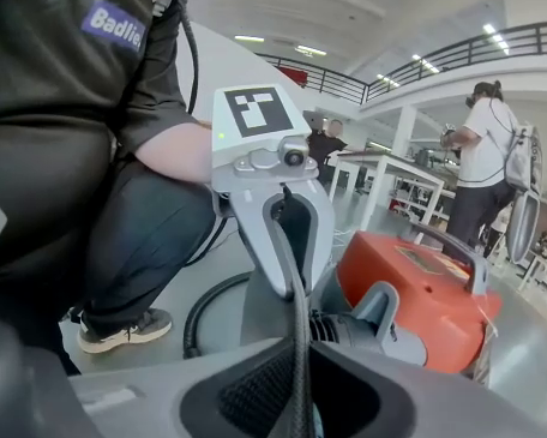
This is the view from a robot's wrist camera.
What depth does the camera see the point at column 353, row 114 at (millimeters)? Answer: 4473
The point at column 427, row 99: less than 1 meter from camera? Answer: no
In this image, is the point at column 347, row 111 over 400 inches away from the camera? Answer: no
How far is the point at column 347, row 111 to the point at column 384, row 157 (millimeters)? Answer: 4346
